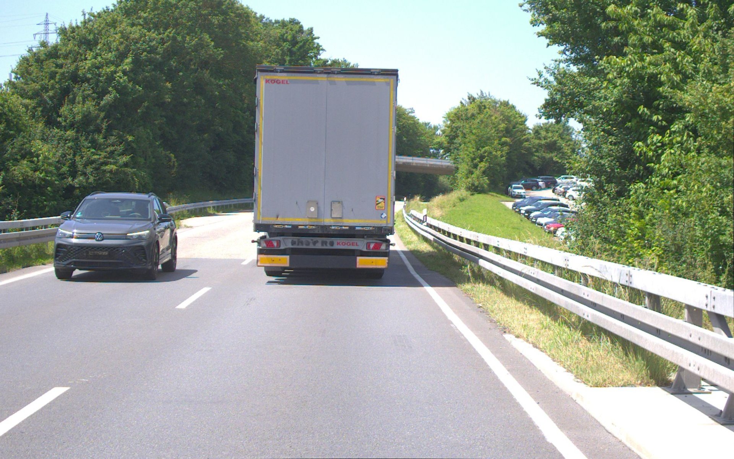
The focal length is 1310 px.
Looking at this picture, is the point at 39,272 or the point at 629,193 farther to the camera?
the point at 629,193

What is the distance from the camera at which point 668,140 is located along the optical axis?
26380 millimetres

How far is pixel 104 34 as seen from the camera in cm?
7451

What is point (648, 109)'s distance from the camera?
89.1 ft

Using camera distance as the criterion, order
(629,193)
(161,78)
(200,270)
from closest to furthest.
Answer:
(200,270)
(629,193)
(161,78)

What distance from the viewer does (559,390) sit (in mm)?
10581

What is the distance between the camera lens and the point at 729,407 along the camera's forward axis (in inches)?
361

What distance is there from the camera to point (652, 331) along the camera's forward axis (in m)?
10.3

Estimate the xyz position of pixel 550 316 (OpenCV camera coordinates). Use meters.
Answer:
(2.23, 1.09, 15.66)

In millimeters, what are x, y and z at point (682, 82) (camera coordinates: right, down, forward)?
(5937, -2651, 24487)

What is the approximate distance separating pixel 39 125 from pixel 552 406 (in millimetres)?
59464

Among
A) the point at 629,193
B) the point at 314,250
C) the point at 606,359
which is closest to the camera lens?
the point at 606,359

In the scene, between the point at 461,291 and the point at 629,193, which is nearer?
the point at 461,291

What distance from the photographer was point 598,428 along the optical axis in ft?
28.8

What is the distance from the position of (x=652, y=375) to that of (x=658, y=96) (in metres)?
17.4

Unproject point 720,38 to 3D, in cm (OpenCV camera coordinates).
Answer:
(711, -370, 2616)

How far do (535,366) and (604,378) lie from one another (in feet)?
6.32

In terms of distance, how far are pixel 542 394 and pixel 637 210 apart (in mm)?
17715

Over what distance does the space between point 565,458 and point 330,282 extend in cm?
1599

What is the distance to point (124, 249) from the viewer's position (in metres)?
24.9

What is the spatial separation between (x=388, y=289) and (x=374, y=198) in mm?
1674

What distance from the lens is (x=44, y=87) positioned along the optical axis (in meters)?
70.4

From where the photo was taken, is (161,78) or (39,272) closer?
(39,272)
